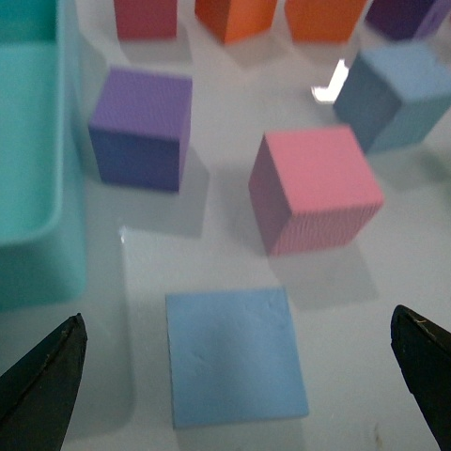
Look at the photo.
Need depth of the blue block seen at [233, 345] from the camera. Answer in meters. 0.174 meters.
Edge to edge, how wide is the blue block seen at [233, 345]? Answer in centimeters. 5.9 centimeters.
